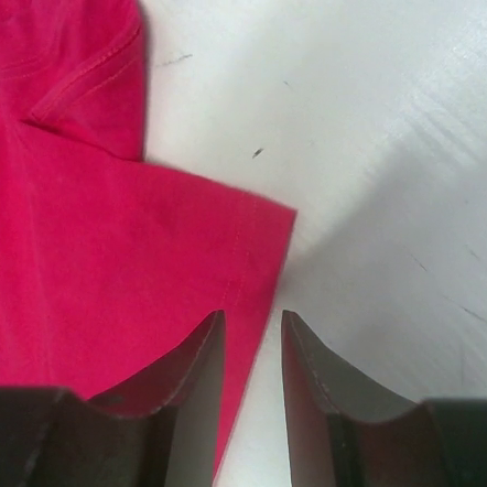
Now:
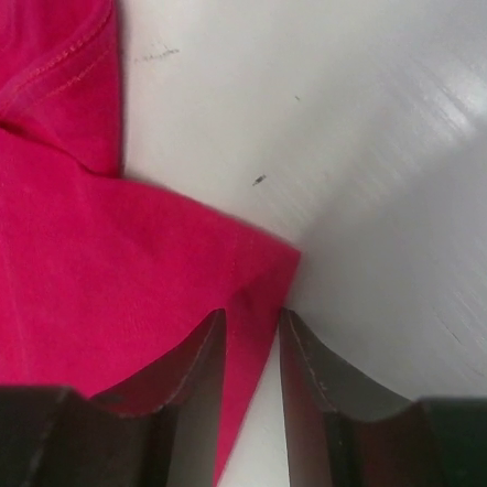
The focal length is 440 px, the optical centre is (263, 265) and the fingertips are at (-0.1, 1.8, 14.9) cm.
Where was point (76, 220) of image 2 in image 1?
[103, 203]
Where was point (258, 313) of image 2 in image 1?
[261, 269]
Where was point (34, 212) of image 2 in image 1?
[66, 199]
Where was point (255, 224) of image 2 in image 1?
[257, 190]
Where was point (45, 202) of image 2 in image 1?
[76, 189]
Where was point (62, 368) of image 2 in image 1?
[81, 349]
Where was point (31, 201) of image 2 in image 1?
[63, 189]
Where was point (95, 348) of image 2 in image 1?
[113, 326]
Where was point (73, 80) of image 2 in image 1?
[108, 80]
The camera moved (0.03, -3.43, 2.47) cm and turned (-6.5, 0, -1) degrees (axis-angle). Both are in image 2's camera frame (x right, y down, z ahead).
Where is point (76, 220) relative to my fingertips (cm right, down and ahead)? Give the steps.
In image 1: (103, 203)
Lens distortion: small
With the camera's turn undone = (103, 203) rotated by (6.5, 0, 1) degrees = (101, 148)
Disparity in y = 148 - 220 = -72 px
Pixels from centre = 148 - 265 = -117 px
Depth = (focal length * move down - pixels from centre * move ahead) / disparity = (440 * (-3.43) - (-117) * 2.47) / (-72) = (-1509.2 - (-288.99)) / (-72) = -1220.21 / (-72) = 16.9 cm
Right of the camera = (x - centre x) * depth / focal length = (76 - 263) * 16.9 / 440 = -7.2 cm
Down from the camera = (y - centre y) * depth / focal length = (220 - 265) * 16.9 / 440 = -1.7 cm
From the fingertips = (right, down, depth) - fingertips = (-7.2, -1.7, 16.9) - (-0.1, 1.8, 14.9) = (-7.1, -3.5, 2.0) cm
Would closing now pinch that exact spot? no
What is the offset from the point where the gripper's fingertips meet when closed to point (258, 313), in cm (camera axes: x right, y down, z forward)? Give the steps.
In image 1: (261, 269)
Lens distortion: small
With the camera's turn undone = (261, 269) rotated by (6.5, 0, 1) degrees = (261, 219)
Disparity in y = 219 - 313 = -94 px
Pixels from centre = 219 - 265 = -46 px
Depth = (focal length * move down - pixels from centre * move ahead) / disparity = (440 * (-3.43) - (-46) * 2.47) / (-94) = (-1509.2 - (-113.62)) / (-94) = -1395.58 / (-94) = 14.8 cm
Right of the camera = (x - centre x) * depth / focal length = (258 - 263) * 14.8 / 440 = -0.2 cm
Down from the camera = (y - centre y) * depth / focal length = (313 - 265) * 14.8 / 440 = 1.6 cm
From the fingertips = (right, down, depth) - fingertips = (-0.2, 1.6, 14.8) - (-0.1, 1.8, 14.9) = (-0.1, -0.2, -0.1) cm
Would closing now pinch that exact spot? yes
